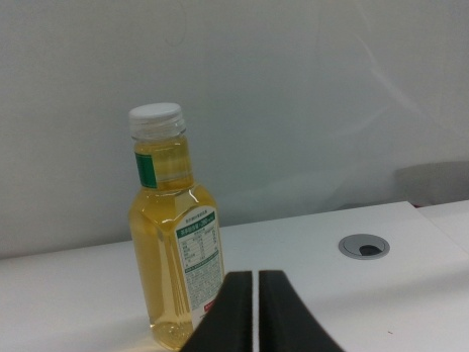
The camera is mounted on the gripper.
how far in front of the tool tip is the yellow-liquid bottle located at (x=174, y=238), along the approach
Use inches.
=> 8.0in
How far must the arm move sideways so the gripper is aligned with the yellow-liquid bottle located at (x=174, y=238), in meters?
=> left 0.056m
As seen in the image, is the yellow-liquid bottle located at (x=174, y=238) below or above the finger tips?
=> above
